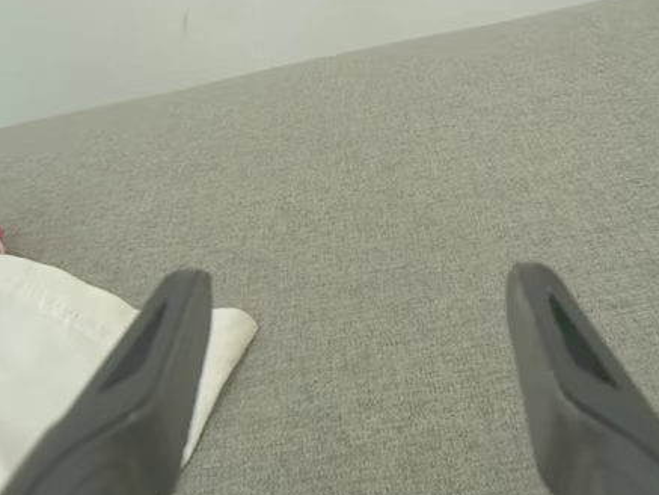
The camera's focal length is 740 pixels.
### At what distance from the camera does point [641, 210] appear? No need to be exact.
25 cm

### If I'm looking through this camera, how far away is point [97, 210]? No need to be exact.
34 cm

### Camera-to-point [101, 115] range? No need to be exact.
47 cm

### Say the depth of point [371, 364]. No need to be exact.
22 cm

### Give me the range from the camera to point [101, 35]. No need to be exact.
65 cm

